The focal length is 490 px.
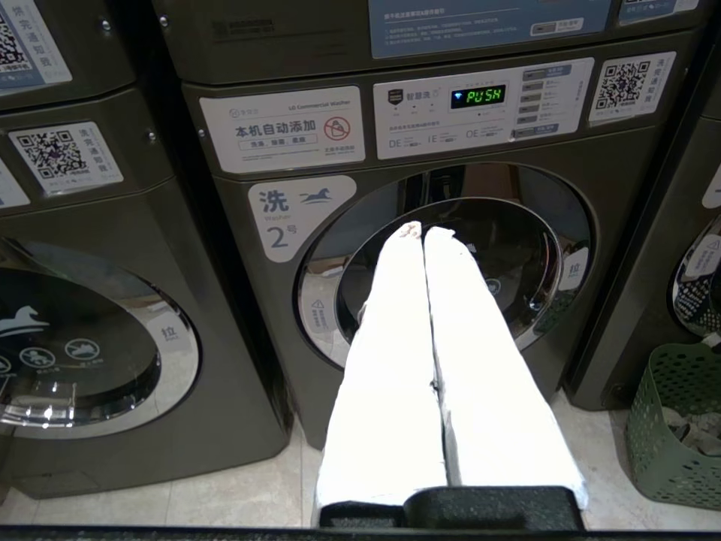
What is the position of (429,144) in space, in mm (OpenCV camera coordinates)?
(93, -169, 662)

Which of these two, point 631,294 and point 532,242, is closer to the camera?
point 532,242

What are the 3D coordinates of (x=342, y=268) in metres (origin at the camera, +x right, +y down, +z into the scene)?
(-0.031, -0.004, 0.819)

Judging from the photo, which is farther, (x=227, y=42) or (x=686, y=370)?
(x=686, y=370)

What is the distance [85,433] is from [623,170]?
1128mm

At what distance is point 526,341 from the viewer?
1.025 metres

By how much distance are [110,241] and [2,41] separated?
28.1 centimetres

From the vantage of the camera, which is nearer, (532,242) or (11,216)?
(11,216)

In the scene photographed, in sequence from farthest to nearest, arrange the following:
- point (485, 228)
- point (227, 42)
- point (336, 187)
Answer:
point (485, 228), point (336, 187), point (227, 42)

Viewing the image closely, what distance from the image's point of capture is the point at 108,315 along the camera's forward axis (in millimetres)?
838

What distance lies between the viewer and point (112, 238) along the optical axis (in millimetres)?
722

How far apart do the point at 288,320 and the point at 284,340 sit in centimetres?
7.2

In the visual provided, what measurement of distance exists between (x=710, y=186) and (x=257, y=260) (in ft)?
2.418

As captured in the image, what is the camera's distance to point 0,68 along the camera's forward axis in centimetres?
54.2

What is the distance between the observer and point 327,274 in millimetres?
824

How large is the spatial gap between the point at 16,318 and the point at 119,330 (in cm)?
15.7

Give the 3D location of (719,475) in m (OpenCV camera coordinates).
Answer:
(0.746, 0.425, 0.986)

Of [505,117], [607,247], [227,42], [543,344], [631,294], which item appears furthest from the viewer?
[543,344]

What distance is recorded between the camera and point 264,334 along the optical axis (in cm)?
107.3

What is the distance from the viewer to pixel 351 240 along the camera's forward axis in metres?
0.779

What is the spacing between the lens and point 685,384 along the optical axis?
1.154 m

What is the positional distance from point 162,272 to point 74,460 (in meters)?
0.653

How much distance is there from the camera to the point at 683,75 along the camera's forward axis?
66.3 centimetres
